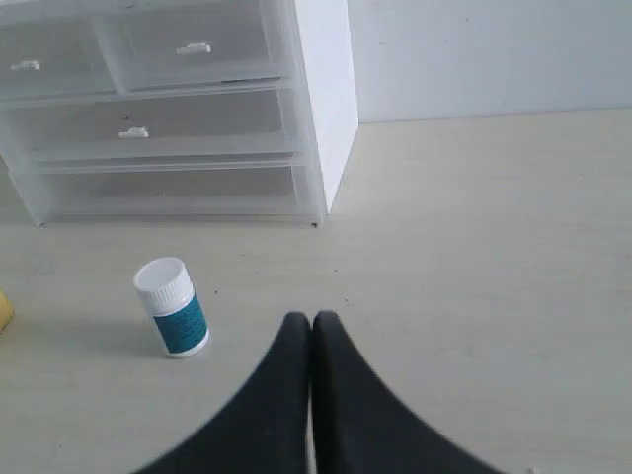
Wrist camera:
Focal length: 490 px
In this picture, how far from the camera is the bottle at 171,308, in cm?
34.4 centimetres
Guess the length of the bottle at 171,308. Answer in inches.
3.0 inches
